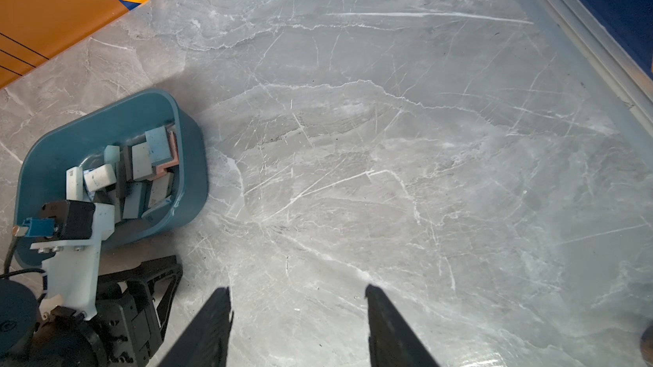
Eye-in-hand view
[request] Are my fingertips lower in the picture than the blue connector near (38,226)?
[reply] Yes.
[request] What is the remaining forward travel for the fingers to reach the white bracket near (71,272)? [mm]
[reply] 96 mm.
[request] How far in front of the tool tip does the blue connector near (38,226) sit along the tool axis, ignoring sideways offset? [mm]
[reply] 108 mm.
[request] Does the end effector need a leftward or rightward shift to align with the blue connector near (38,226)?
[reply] Left.
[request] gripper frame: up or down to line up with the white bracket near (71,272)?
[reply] Down.
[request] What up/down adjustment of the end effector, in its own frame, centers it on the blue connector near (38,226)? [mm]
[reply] Down by 64 mm.
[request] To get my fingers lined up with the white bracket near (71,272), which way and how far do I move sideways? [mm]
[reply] Left by 197 mm.
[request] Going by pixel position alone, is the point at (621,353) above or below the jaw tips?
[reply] Below.
